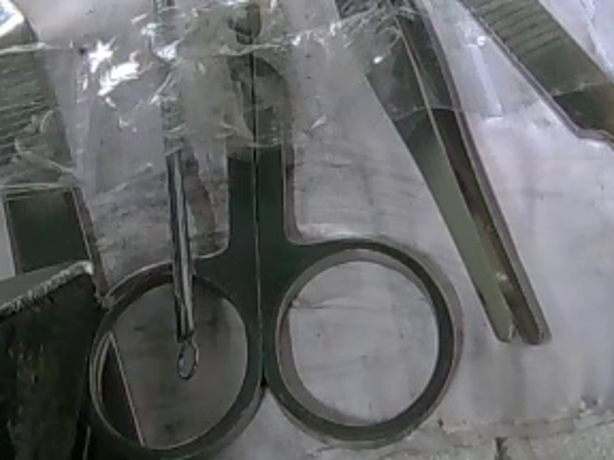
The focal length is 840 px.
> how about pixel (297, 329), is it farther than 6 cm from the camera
Yes
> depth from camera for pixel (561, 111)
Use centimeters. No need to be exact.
12 cm.
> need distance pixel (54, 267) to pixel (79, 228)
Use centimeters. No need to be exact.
Roughly 1 cm.
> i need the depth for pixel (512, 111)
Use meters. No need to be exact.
About 0.12 m.
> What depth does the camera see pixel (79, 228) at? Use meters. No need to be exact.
Approximately 0.12 m.
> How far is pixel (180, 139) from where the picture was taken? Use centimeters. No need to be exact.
The depth is 12 cm.
